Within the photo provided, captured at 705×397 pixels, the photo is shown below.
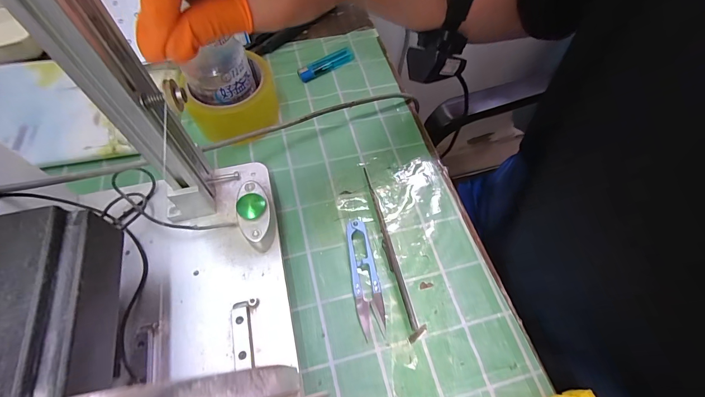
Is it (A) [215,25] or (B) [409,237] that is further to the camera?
(B) [409,237]

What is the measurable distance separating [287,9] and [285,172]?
0.17m

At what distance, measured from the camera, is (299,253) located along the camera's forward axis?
0.30 metres

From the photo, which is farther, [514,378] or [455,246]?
[455,246]

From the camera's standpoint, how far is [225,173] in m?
0.32

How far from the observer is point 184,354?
0.24 m

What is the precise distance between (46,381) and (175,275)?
0.12 meters

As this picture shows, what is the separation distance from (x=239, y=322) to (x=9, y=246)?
14.1cm

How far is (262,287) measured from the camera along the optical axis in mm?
268

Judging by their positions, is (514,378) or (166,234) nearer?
(514,378)

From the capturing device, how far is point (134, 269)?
275 millimetres

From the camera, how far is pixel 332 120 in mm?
383

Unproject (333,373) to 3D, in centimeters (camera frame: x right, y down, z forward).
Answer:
(-1.5, 13.9, 25.8)

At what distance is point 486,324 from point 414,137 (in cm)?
20.6

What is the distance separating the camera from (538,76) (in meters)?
0.46

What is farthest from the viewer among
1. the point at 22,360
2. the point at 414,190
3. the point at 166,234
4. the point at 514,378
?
the point at 414,190

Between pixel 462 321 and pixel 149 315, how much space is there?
0.836 feet

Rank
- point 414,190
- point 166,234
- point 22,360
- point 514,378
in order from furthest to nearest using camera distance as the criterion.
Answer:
point 414,190 > point 166,234 > point 514,378 > point 22,360

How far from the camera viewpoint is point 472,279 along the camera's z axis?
29.8 cm

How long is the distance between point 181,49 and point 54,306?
14.9 cm

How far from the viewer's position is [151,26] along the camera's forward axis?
0.17m

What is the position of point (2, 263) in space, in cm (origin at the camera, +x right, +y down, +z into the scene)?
(-18.0, 3.3, 16.8)

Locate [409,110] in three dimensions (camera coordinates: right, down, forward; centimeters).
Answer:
(6.8, -10.6, 39.3)
